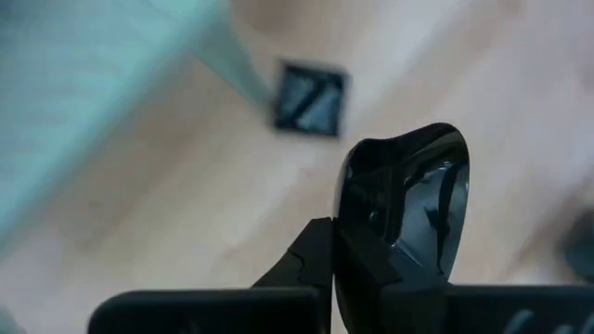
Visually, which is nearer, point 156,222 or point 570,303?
point 570,303

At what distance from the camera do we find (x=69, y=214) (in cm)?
26.9

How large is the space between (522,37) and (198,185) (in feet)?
1.040

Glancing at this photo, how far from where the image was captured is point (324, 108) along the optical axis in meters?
0.260

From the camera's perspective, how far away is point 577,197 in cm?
25.6

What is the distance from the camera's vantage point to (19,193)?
0.272m

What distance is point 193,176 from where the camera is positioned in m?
0.267

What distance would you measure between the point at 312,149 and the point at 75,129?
217 mm

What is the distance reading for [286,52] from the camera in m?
0.270

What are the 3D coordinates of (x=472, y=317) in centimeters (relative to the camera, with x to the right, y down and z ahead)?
(2.1, 1.8, 3.6)

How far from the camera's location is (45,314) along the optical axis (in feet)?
0.872

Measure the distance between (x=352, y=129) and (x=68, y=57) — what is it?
0.270 meters

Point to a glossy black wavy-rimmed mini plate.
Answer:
[405,218]

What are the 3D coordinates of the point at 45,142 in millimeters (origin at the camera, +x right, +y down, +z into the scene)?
(-233, -25, 273)

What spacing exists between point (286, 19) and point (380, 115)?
122 millimetres

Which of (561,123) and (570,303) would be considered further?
(561,123)

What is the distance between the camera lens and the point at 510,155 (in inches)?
10.23
